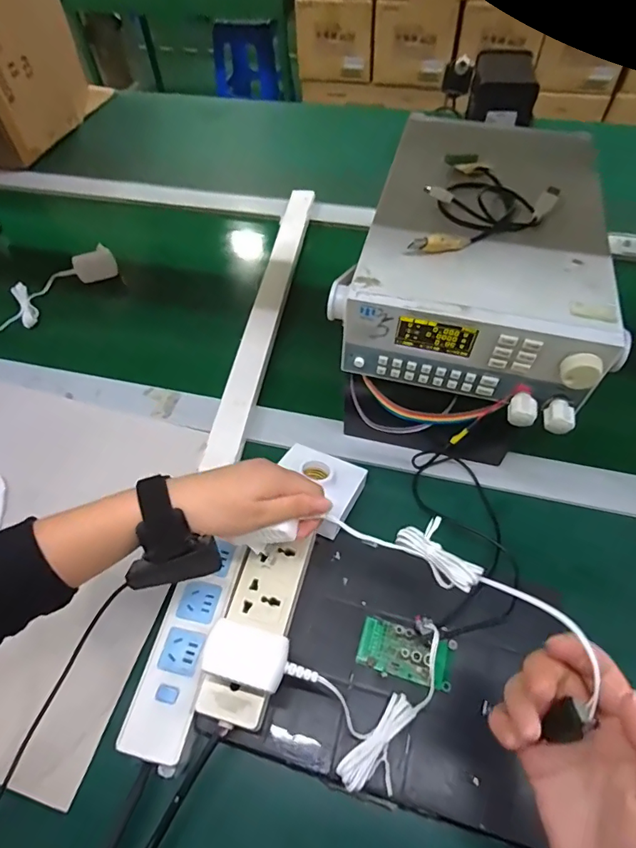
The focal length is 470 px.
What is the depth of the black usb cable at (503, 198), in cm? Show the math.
Edges: (406, 247), (559, 200)
Physical size ≈ 14.9 cm
Size in the image = √((559 − 406)² + (247 − 200)²) = 160 px
Distance from the camera = focal length × physical size ÷ size in the image = 470 × 14.9 ÷ 160 = 43.8 cm
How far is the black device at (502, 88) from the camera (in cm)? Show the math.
Edges: (517, 50), (517, 126)
Physical size ≈ 13.5 cm
Size in the image = 126 − 50 = 76 px
Distance from the camera = focal length × physical size ÷ size in the image = 470 × 13.5 ÷ 76 = 83.5 cm
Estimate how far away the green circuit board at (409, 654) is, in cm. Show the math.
Edges: (359, 641), (448, 664)
Physical size ≈ 7.9 cm
Size in the image = √((448 − 359)² + (664 − 641)²) = 92 px
Distance from the camera = focal length × physical size ÷ size in the image = 470 × 7.9 ÷ 92 = 40.4 cm
